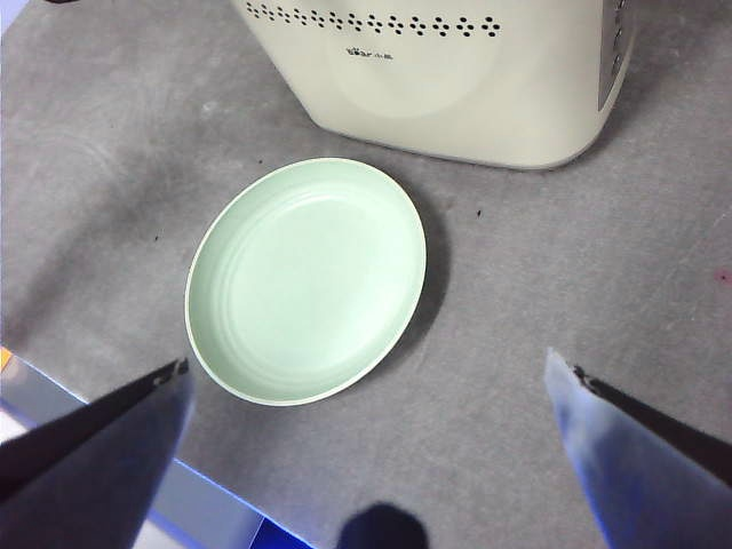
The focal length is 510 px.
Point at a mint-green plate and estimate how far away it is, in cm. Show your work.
Location: (307, 280)
Opposite edges: (211, 376), (401, 186)
Size in pixels = sqrt((401 - 211)**2 + (376 - 186)**2) = 269 px
Actual size ~ 20.0 cm
Distance from the camera = focal length * actual size / size in pixels = 510 * 20.0 / 269 = 37.9 cm
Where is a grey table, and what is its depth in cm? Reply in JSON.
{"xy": [572, 297], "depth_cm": 34.1}
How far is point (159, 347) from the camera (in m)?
0.44
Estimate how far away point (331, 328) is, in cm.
38.5
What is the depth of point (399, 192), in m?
0.39
